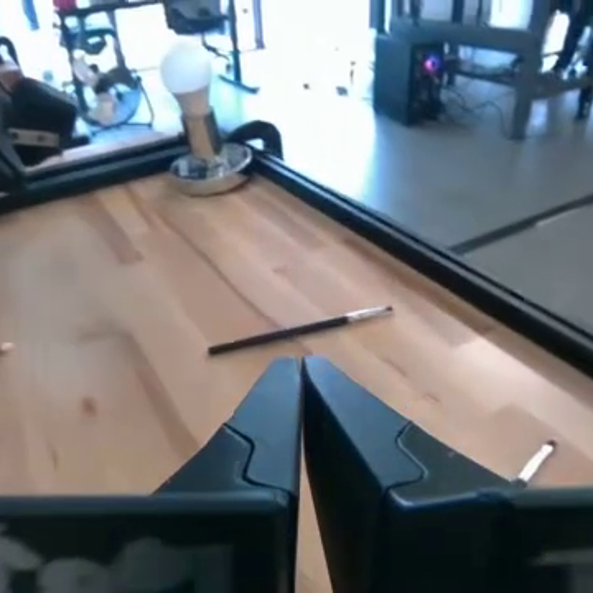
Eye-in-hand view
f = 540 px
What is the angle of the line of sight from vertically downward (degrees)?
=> ~56 deg
